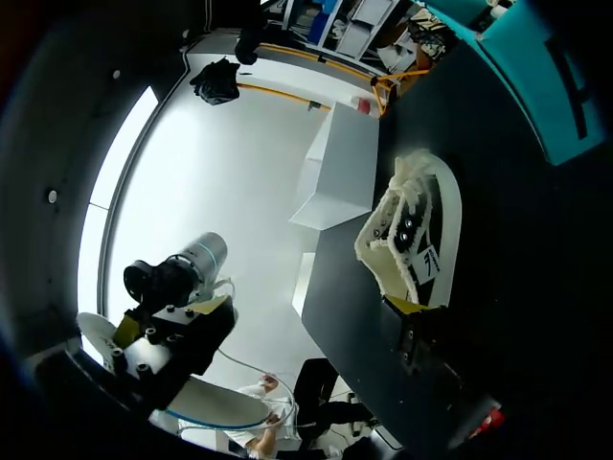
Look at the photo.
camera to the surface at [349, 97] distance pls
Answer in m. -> Depth: 1.960 m.
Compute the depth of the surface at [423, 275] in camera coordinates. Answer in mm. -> Maybe 187 mm.
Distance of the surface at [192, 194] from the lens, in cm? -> About 154.4 cm.
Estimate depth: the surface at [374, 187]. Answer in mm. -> It's roughly 460 mm from the lens.
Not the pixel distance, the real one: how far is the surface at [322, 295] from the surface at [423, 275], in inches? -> Close to 18.4 in.
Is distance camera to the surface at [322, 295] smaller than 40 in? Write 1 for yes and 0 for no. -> 1
